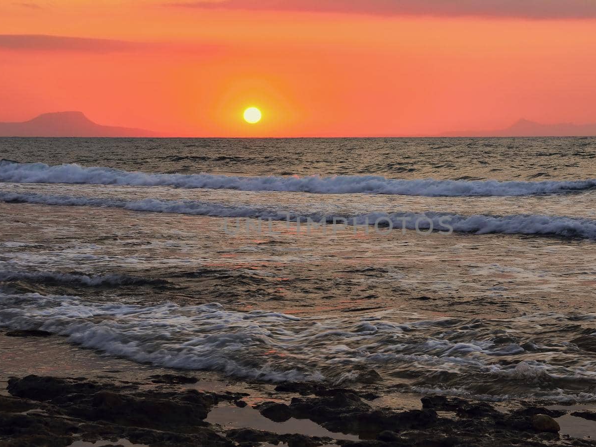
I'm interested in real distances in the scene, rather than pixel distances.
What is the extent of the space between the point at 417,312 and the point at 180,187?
84.7 ft

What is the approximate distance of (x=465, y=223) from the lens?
52.2ft

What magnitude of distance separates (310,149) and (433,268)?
66.4 meters

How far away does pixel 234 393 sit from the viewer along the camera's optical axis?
203 inches

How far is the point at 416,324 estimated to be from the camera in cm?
673

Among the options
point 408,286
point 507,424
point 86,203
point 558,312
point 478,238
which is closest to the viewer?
point 507,424

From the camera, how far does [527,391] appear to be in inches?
195

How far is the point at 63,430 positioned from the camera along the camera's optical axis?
4.36 metres

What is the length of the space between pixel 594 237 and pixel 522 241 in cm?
157

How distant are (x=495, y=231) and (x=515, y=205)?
5.54 metres

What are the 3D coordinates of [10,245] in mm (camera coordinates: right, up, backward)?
(-5098, -388, -12456)

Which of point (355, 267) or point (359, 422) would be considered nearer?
point (359, 422)

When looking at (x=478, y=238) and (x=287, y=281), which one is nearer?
(x=287, y=281)

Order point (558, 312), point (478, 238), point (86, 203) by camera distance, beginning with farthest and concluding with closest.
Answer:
point (86, 203), point (478, 238), point (558, 312)

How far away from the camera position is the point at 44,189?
2802 cm

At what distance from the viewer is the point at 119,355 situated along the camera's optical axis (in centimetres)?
619

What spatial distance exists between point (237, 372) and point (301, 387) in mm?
687

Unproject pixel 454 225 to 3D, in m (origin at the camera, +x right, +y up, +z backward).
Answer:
(3.66, -0.06, -15.87)

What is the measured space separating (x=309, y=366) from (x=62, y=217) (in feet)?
45.0

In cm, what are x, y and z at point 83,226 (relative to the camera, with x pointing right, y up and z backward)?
(-480, -8, -1567)

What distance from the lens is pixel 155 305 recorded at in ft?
25.8

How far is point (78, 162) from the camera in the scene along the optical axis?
54681mm

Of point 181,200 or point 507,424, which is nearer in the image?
point 507,424
